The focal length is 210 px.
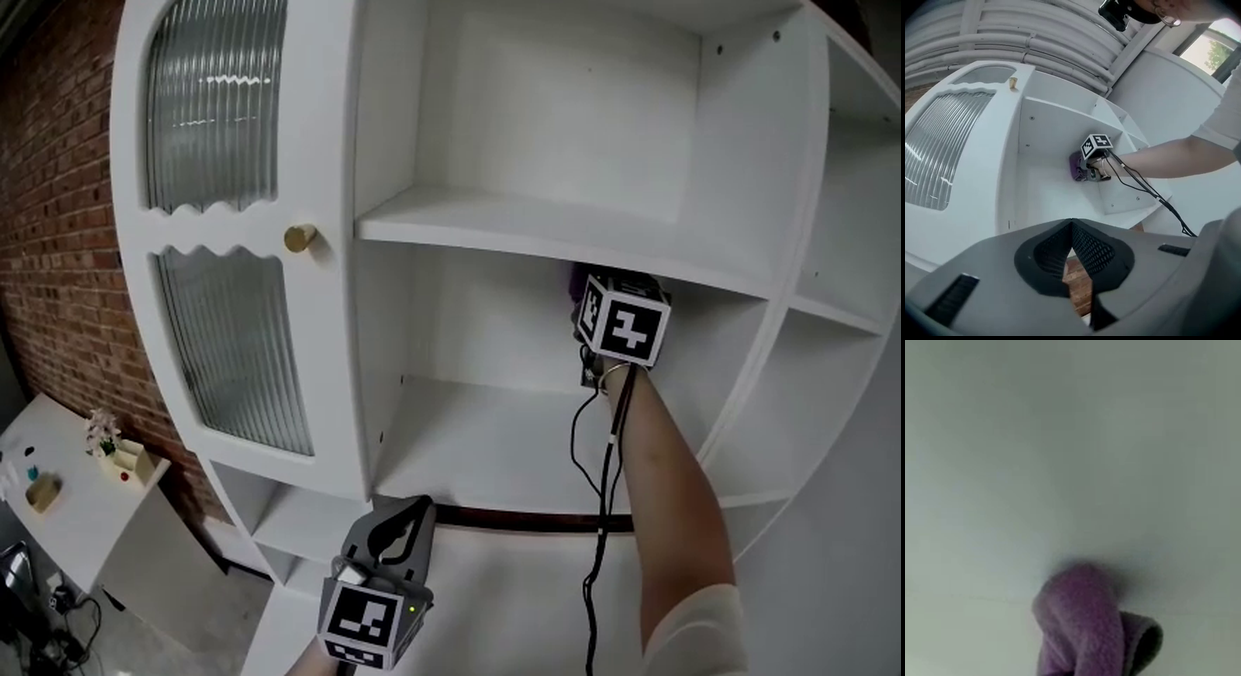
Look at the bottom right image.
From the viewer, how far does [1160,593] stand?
0.345ft

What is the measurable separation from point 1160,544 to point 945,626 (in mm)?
175

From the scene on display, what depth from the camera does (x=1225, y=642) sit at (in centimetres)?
9.1

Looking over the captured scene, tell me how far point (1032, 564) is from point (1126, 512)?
59 millimetres

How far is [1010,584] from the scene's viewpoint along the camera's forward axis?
0.127 m

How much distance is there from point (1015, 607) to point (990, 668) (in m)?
0.048

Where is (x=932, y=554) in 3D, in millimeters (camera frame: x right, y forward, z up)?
(-85, 114, -23)

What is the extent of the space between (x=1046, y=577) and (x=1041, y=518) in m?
0.050

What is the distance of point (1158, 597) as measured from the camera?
0.357 feet

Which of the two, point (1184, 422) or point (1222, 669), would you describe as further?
point (1222, 669)

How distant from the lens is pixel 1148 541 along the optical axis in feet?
0.251

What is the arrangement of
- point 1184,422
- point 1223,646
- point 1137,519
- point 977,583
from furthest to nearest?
1. point 977,583
2. point 1223,646
3. point 1137,519
4. point 1184,422

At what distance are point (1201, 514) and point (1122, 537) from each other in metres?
0.030

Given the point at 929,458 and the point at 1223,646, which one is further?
the point at 1223,646

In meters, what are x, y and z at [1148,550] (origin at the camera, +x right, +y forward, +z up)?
(0.031, 0.080, -0.016)

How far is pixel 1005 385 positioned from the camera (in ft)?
0.151

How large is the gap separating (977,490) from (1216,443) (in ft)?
0.235

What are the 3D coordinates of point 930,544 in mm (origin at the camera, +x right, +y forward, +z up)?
(-79, 105, -16)

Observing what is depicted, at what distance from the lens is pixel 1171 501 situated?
0.061 metres

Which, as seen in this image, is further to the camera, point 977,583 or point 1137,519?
point 977,583

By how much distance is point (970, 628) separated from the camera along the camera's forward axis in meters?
0.137

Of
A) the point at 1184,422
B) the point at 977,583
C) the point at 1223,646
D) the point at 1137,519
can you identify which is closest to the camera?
the point at 1184,422

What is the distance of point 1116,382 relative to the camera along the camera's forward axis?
42 millimetres
